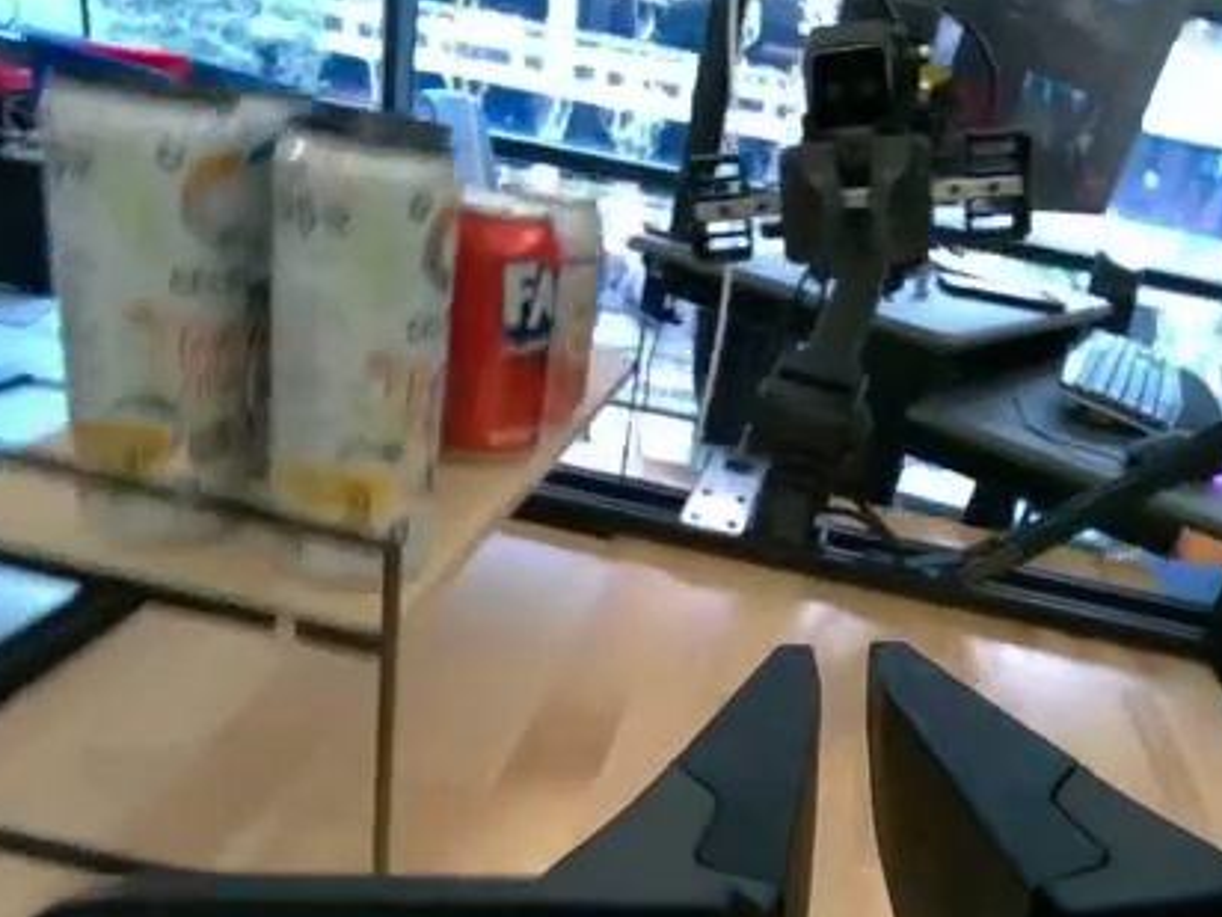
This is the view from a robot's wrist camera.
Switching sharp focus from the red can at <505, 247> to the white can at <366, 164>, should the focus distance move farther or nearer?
Nearer.

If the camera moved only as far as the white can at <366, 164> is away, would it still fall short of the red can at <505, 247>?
Yes.

